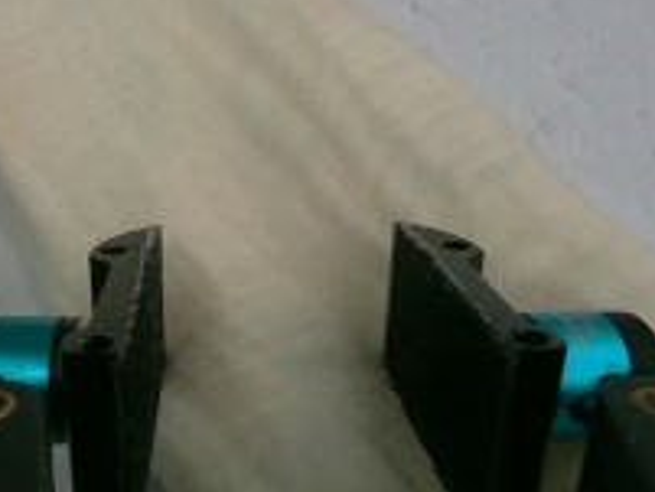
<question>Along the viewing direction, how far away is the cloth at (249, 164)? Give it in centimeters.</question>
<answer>13.3</answer>
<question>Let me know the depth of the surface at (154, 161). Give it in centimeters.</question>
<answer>13.2</answer>
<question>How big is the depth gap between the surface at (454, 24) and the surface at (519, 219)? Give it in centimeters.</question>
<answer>3.4</answer>
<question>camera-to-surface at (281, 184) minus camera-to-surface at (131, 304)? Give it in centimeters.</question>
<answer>5.5</answer>
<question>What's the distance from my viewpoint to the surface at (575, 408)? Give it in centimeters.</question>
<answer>7.3</answer>
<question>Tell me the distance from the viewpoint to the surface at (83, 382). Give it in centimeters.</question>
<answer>6.6</answer>
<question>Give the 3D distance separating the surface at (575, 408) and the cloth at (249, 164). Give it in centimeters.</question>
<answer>7.7</answer>
